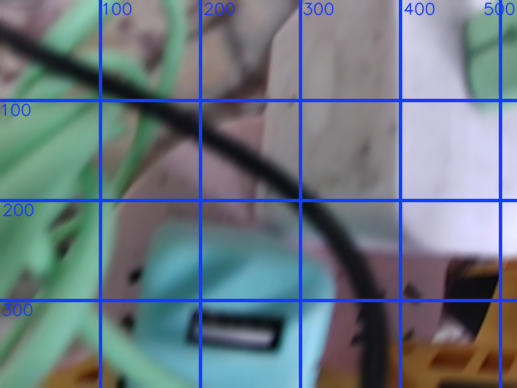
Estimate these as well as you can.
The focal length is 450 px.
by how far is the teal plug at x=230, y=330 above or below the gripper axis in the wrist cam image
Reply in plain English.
34 mm up in the wrist view.
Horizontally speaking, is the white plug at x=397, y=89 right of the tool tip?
yes
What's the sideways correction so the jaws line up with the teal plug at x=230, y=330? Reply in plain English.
Roughly 9 mm to the right for the teal plug at x=230, y=330.
